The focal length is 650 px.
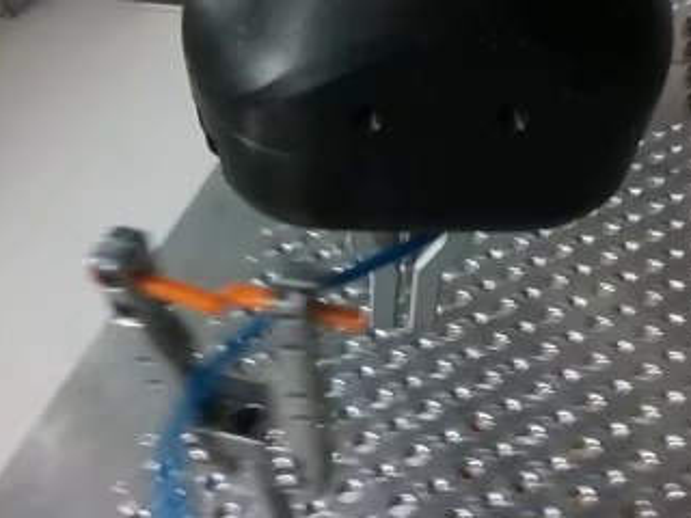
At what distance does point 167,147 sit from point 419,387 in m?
0.227

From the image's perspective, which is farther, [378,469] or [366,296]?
[366,296]

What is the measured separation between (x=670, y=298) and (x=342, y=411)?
154 millimetres

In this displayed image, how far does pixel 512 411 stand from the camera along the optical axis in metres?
0.260

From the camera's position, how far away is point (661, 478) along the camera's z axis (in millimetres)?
236

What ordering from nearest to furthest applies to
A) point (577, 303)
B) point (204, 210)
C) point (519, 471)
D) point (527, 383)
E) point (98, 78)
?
1. point (519, 471)
2. point (527, 383)
3. point (577, 303)
4. point (204, 210)
5. point (98, 78)

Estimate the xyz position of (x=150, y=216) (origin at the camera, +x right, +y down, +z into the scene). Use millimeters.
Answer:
(-106, -23, 359)

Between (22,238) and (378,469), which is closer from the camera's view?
(378,469)

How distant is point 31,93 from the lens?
0.450 metres

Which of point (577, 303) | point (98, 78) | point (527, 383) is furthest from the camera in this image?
point (98, 78)

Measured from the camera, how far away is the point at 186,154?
0.396 m

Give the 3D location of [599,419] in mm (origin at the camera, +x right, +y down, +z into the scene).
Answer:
(98, 62, 253)

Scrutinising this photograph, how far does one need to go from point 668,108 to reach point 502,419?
23.2 cm

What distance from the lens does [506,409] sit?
0.261 metres

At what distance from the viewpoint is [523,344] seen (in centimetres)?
27.8

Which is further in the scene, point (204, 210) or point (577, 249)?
point (204, 210)

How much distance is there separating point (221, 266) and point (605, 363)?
0.180 metres

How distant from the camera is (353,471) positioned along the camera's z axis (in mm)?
245

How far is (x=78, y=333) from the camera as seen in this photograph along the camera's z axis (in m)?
0.305

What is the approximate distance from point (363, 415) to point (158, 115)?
0.260m

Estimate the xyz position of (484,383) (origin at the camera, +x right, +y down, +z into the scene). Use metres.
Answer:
(0.058, 0.051, 0.270)

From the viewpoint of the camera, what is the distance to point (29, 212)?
36.8cm

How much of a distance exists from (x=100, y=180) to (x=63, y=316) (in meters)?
0.102
